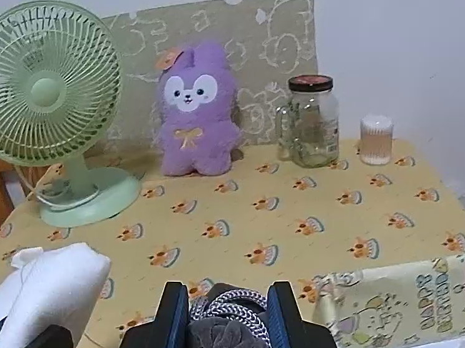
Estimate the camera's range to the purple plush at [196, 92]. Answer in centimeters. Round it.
It's roughly 61 centimeters from the lens.
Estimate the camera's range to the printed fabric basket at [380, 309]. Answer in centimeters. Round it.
It's roughly 25 centimeters from the lens.
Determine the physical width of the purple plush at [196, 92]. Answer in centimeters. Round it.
About 12 centimeters across.
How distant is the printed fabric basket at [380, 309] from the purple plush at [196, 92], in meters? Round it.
Looks like 0.46 meters.
